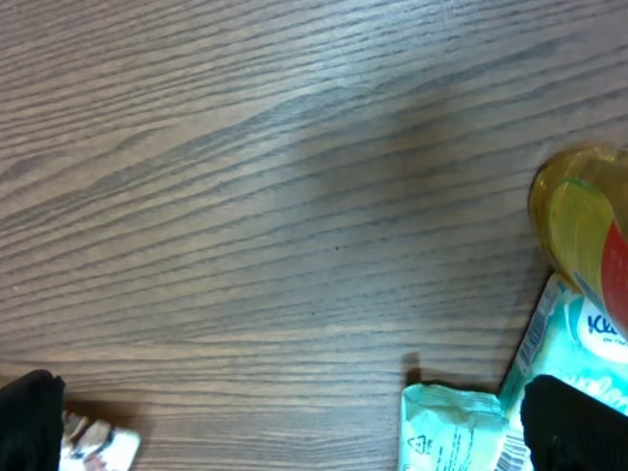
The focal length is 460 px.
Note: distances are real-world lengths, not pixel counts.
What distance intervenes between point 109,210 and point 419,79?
0.17 metres

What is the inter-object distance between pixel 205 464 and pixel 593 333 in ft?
0.79

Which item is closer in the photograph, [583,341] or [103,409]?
[583,341]

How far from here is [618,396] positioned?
19.8cm

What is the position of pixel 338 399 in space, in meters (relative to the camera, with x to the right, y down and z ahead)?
(0.014, 0.093, 0.263)

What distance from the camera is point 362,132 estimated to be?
0.21 metres

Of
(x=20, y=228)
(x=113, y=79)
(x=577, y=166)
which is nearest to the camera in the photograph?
(x=577, y=166)

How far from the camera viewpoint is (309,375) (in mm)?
261

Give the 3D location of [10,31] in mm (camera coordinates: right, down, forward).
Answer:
(-155, -104, 228)

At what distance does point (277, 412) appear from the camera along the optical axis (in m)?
0.27

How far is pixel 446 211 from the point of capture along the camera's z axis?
21.9 centimetres

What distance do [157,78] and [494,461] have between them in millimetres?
251

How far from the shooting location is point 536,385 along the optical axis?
0.09 metres

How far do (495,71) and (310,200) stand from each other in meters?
0.10

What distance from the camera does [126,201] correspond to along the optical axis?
0.25 metres

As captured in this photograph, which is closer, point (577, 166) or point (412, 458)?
point (577, 166)

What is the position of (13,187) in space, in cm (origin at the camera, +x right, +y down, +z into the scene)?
(-17.2, -2.7, 25.6)

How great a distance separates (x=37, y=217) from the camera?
10.22 inches

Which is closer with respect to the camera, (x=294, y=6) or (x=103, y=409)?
(x=294, y=6)

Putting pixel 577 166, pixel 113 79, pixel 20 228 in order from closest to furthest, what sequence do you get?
pixel 577 166 < pixel 113 79 < pixel 20 228

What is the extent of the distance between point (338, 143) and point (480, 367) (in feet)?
0.45

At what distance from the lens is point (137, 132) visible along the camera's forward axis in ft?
0.76

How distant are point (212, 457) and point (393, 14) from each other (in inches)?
10.83
